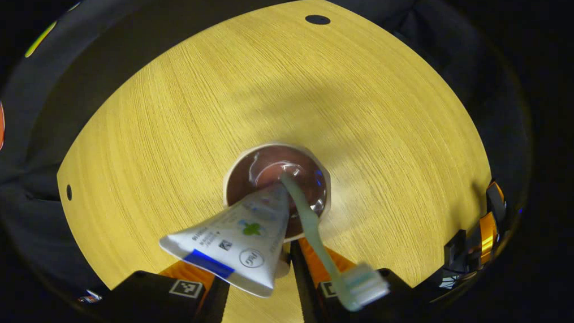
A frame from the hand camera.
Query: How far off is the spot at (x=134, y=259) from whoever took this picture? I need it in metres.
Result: about 0.247 metres
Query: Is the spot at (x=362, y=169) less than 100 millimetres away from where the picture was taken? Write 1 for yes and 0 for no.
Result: 0
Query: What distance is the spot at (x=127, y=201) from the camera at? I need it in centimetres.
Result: about 25.6 centimetres
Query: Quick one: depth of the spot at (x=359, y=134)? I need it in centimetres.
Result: about 26.7 centimetres
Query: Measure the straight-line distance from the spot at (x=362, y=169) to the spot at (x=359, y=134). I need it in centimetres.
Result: about 6.3 centimetres
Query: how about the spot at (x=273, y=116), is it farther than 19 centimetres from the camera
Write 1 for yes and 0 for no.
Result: 1
